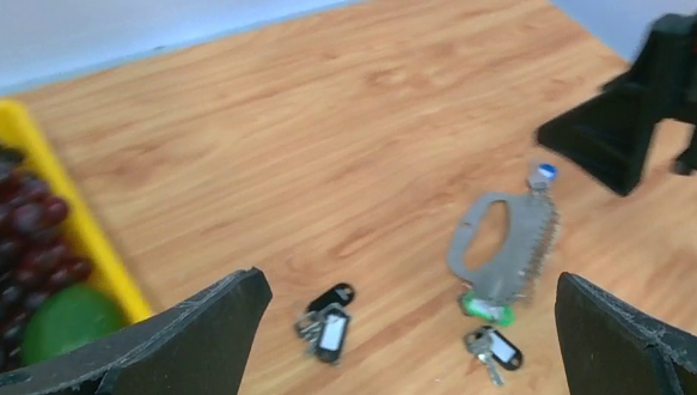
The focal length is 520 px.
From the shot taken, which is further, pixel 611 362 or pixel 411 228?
pixel 411 228

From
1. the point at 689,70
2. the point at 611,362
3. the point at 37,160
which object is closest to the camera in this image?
the point at 611,362

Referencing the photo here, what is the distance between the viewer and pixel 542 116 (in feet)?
2.10

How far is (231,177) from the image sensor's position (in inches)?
21.33

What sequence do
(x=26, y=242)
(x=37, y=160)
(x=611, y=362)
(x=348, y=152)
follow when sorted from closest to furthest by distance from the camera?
(x=611, y=362) < (x=26, y=242) < (x=37, y=160) < (x=348, y=152)

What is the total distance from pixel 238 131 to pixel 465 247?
0.901 ft

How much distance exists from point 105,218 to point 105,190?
0.108 feet

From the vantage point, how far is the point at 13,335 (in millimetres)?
389

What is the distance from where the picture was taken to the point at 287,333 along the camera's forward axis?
0.44m

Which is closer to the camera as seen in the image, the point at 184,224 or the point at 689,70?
the point at 689,70

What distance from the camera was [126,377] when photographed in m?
0.08

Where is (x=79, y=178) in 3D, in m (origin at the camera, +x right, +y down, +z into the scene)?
(-0.256, -0.017, 0.528)

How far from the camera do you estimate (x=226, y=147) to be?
566 millimetres

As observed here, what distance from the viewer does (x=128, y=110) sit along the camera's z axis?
23.20 inches

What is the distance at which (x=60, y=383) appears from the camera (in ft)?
0.25

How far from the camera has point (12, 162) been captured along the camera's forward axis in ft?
1.56

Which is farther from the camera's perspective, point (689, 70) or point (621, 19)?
point (621, 19)

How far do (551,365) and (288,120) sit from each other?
0.38 metres

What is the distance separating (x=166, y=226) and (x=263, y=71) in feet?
0.79

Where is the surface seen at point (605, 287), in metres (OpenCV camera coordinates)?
(0.258, 0.090, 0.488)

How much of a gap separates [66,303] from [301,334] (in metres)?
0.17

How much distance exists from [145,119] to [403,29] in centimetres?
35.9

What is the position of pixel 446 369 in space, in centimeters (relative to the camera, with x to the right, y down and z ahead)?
(8.4, 14.7, 43.0)
